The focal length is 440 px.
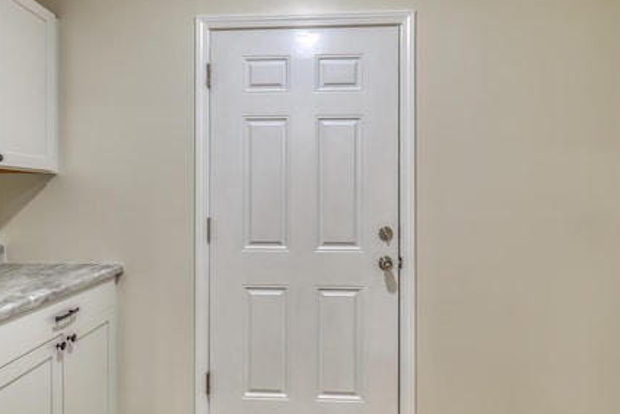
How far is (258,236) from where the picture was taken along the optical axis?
2.17 meters

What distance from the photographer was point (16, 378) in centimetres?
148

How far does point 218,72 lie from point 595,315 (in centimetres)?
214

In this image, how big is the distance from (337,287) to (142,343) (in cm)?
101

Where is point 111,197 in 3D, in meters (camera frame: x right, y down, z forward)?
(-0.98, -0.05, 2.19)

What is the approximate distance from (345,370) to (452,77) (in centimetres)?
150

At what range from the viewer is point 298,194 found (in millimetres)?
2142

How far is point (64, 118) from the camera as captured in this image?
2194 millimetres

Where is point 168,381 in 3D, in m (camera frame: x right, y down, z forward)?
(-0.70, 0.86, 2.20)

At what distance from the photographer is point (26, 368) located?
5.01 ft

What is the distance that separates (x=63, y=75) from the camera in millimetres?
2185

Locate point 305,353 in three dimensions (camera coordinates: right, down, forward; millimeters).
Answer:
(-19, 712, 2164)

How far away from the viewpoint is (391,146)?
2.11 m

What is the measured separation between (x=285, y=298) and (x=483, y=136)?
1231mm

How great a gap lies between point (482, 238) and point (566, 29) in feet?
3.47

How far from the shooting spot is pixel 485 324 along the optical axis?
2100 mm

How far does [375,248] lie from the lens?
6.98 ft

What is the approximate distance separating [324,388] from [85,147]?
5.49ft
